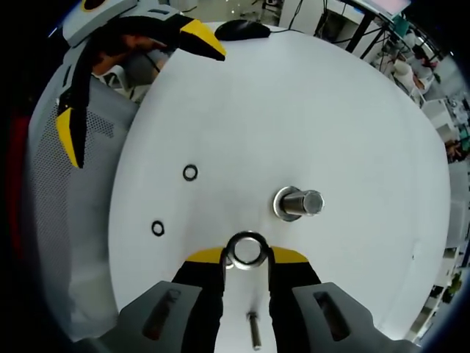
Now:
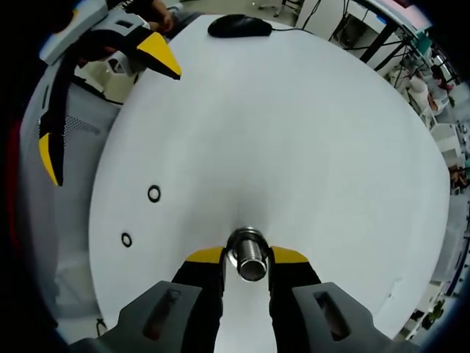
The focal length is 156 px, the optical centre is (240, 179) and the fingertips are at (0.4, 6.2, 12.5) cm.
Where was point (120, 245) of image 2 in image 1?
[150, 236]
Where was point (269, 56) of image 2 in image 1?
[271, 56]
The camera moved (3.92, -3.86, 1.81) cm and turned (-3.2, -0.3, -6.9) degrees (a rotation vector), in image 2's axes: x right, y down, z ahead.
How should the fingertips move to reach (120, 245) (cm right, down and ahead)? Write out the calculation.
Match in image 1: (150, 236)
Lens distortion: too large to triangulate
Estimated depth ~ 14.5 cm
Right of the camera ~ -15.7 cm
Down from the camera ~ 8.6 cm
From the fingertips = (right, down, depth) - fingertips = (-15.7, 8.6, 14.5) - (0.4, 6.2, 12.5) = (-16.1, 2.4, 2.0) cm
Between the fingers? no
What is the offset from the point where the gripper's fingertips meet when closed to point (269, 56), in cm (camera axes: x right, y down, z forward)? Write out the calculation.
Match in image 1: (271, 56)
Lens distortion: too large to triangulate
Estimated depth ~ 17.4 cm
Right of the camera ~ 4.4 cm
Down from the camera ~ -18.1 cm
From the fingertips = (right, down, depth) - fingertips = (4.4, -18.1, 17.4) - (0.4, 6.2, 12.5) = (4.0, -24.3, 4.9) cm
Between the fingers? no
